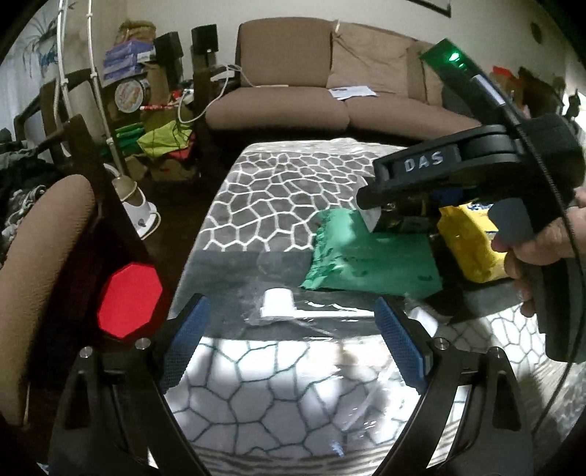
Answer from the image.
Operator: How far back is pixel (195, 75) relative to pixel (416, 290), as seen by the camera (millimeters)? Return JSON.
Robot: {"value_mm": 556}
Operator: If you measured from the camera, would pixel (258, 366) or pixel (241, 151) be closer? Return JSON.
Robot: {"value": "pixel (258, 366)"}
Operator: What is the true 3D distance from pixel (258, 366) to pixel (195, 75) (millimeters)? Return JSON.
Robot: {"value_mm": 1059}
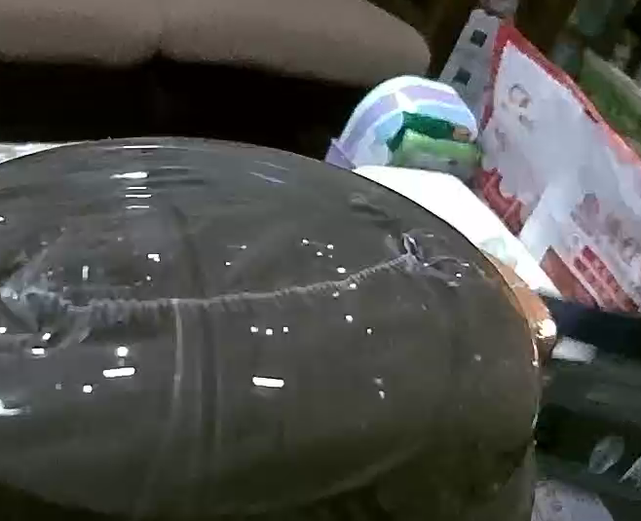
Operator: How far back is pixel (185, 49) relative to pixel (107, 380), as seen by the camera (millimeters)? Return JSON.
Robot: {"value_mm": 856}
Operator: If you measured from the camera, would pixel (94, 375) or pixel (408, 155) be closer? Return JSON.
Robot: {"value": "pixel (94, 375)"}
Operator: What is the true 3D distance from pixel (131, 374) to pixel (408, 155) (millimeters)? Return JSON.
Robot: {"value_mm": 377}
